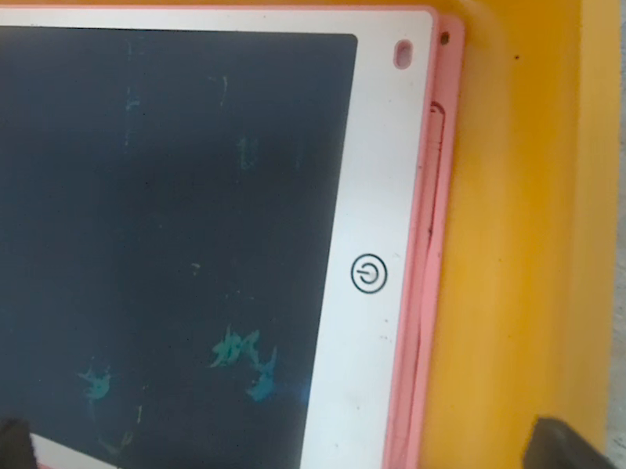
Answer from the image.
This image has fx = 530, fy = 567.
depth check: point (404, 395) vs point (12, 181), which is farther
Format: JSON
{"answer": "point (12, 181)"}
depth from camera for point (215, 315)
In millimetres, please. Format: JSON
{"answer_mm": 205}
What's the camera depth reading for point (121, 362)? In millimetres, please. Format: JSON
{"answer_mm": 215}
How far is point (215, 315) to point (96, 459)? In millimetres, please. Format: JSON
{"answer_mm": 72}
